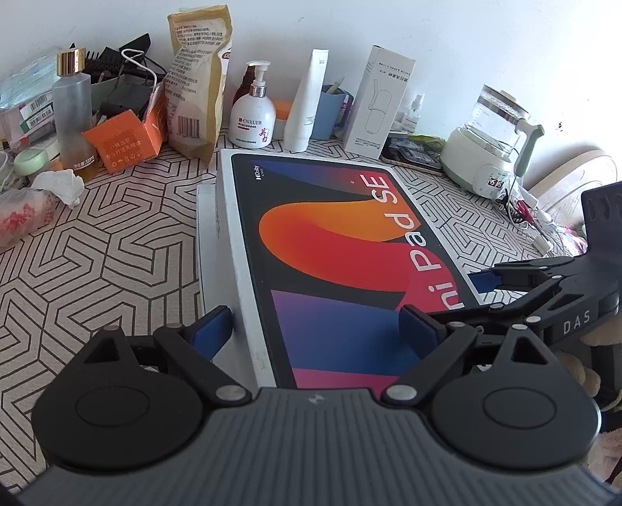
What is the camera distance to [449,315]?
13.9 cm

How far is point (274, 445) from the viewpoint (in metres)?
0.04

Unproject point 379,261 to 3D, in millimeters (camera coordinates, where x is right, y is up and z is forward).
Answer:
(41, -13, 181)

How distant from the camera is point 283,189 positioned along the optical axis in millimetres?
201

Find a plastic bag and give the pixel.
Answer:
[23,214]

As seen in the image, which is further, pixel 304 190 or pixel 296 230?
pixel 304 190

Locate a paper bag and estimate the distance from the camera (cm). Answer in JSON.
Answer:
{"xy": [198, 78], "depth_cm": 30.5}

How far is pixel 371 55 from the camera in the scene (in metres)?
0.44

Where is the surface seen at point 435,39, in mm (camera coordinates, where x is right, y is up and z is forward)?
(273, 454, 496)

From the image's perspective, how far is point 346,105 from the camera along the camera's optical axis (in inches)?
20.70

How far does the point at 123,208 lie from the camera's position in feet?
0.95

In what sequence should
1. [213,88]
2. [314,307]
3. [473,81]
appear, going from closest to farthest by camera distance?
[314,307] < [213,88] < [473,81]

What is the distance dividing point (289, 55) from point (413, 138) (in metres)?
0.34

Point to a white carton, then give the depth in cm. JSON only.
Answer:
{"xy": [381, 101], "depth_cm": 47.3}

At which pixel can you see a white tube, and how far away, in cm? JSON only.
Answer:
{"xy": [307, 105], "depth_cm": 43.4}

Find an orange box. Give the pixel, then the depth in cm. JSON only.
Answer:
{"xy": [124, 140], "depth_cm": 30.0}

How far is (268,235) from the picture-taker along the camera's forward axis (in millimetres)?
167

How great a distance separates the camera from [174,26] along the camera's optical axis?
1.025 ft

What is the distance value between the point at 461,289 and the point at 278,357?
0.14 metres

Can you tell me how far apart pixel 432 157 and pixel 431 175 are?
62 millimetres

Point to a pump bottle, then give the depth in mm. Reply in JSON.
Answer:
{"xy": [252, 117], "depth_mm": 423}

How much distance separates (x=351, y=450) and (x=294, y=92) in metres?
0.59

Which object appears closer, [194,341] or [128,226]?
[194,341]
